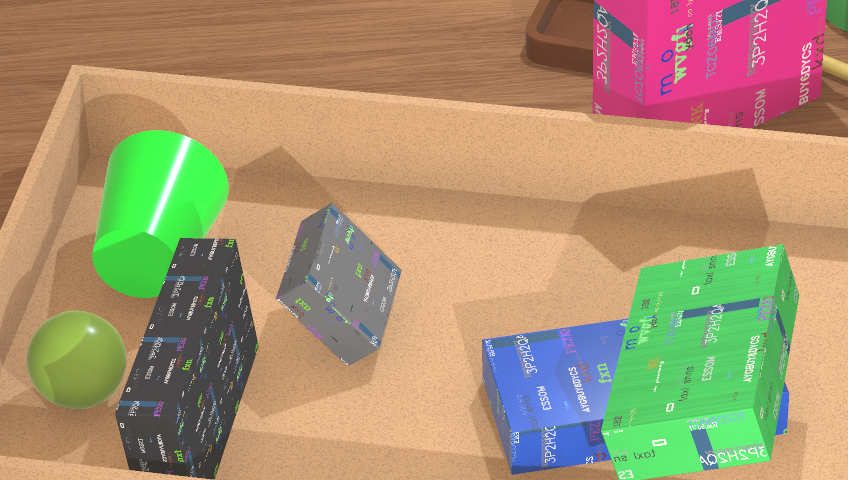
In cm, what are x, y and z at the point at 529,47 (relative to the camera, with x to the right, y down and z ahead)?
(7.7, -14.1, 246.7)

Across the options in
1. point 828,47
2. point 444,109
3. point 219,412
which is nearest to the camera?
point 219,412

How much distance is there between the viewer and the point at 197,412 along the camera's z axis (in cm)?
209.3

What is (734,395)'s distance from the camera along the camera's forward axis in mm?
2015

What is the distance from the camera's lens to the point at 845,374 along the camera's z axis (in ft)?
7.22

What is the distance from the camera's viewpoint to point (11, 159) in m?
2.40

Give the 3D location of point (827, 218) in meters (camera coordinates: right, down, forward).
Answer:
(0.277, -0.015, 2.311)

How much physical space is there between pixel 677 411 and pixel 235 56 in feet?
1.97

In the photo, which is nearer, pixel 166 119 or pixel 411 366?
pixel 411 366

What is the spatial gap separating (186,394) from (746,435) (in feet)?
1.13

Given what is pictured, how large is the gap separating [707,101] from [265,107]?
1.016 feet

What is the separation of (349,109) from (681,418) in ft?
1.39

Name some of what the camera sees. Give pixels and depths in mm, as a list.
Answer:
- cup [154, 207]: 2232 mm

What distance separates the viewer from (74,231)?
2331 mm

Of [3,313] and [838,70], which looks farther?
[838,70]

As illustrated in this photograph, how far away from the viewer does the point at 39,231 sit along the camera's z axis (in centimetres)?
228.3

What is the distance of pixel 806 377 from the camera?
7.214ft

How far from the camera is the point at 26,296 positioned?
2.27m
